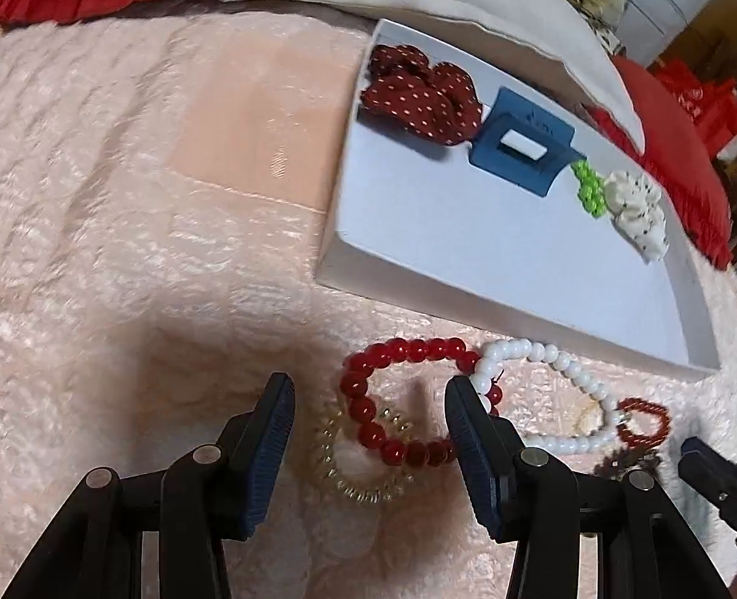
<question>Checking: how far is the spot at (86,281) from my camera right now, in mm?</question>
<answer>About 115 mm</answer>
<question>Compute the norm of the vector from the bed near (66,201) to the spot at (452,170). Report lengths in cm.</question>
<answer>About 20.7 cm</answer>
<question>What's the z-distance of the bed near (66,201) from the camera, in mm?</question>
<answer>About 122 mm</answer>
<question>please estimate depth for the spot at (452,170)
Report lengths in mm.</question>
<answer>About 214 mm</answer>
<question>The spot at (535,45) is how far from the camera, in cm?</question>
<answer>About 25.5 cm</answer>
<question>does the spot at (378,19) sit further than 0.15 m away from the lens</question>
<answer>Yes</answer>
